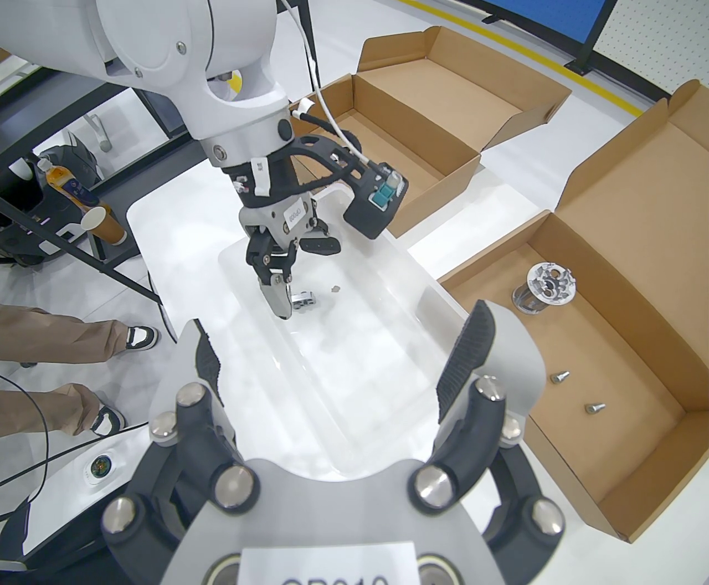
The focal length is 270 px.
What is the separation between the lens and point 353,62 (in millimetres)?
1418

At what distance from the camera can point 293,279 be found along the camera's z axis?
41.1 centimetres

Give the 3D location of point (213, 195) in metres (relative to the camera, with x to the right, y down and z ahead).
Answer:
(-0.254, -0.173, 0.489)

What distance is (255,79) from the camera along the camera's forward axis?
18.4 cm

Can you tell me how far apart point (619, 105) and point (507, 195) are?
155.1cm

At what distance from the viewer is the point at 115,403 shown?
1048 millimetres

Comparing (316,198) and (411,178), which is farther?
(411,178)

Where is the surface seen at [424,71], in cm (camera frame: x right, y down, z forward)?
(15.4, -44.6, 51.8)

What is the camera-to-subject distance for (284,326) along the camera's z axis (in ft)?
1.26

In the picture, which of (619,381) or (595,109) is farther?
(595,109)

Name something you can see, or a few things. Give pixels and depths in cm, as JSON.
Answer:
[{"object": "bottle", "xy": [63, 183], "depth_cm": 68.1}, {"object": "paper cup", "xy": [102, 224], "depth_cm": 71.2}, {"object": "white tray", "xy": [427, 288], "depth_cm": 30.5}, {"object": "small metal bracket", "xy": [304, 301], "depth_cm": 38.4}]

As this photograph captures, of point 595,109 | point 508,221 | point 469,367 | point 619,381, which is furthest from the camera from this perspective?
point 595,109

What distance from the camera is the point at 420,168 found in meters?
0.48

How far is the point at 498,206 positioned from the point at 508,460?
455mm

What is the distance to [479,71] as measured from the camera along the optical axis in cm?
49.7

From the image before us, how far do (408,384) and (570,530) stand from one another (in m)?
0.23

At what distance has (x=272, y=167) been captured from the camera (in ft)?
0.69

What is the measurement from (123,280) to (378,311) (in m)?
0.92
